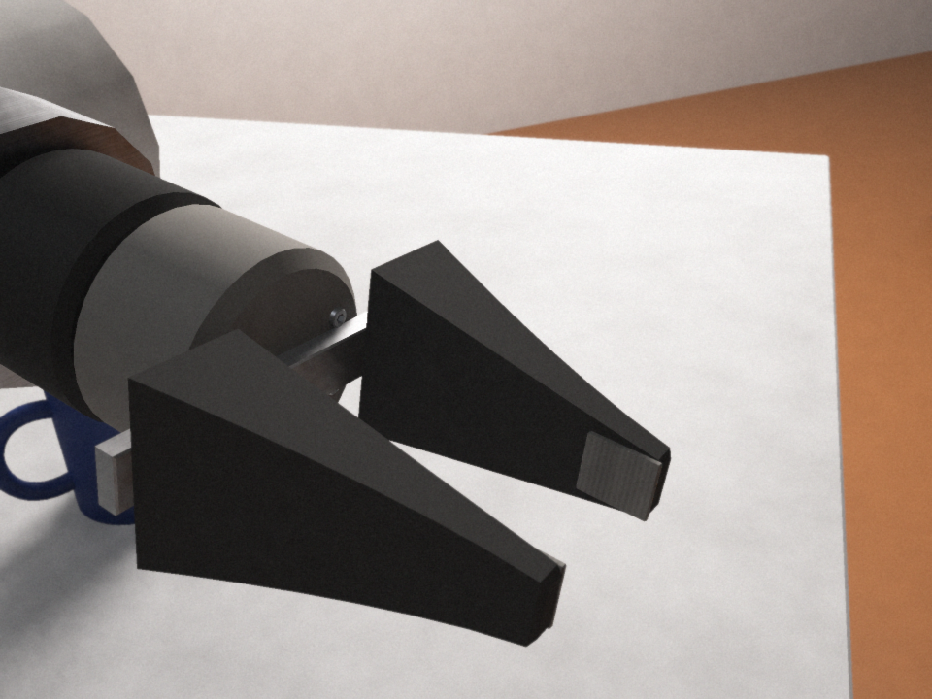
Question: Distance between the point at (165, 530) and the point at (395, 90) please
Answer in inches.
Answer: ~124.0in

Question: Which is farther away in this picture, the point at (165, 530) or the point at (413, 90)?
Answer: the point at (413, 90)

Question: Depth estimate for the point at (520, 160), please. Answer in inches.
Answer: ~38.5in

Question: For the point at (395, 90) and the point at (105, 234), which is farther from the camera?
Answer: the point at (395, 90)

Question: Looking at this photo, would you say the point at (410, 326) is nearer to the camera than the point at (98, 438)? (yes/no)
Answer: yes

